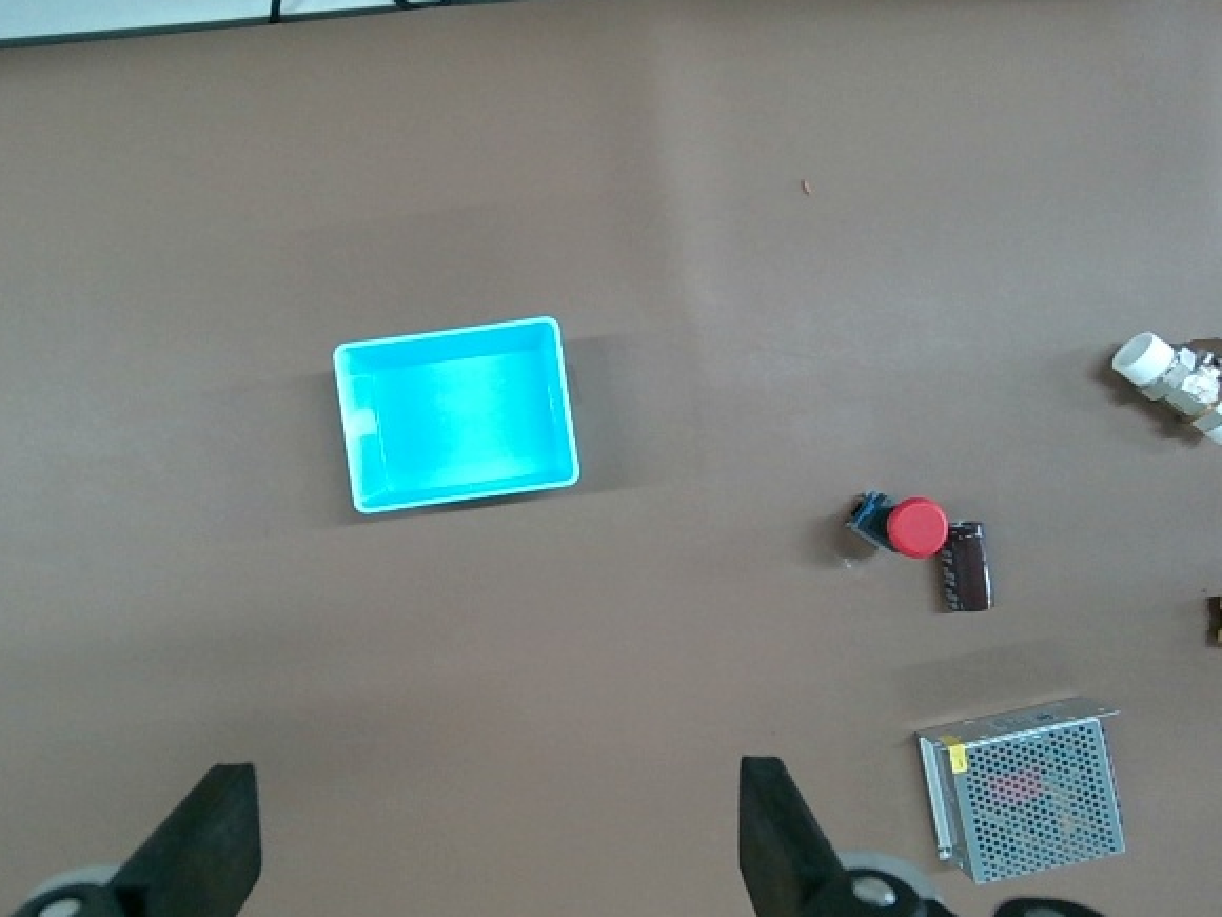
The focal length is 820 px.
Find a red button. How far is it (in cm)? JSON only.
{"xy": [915, 525], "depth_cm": 51.7}
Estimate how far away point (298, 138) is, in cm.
58.3
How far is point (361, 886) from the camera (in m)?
0.58
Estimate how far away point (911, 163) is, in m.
0.59
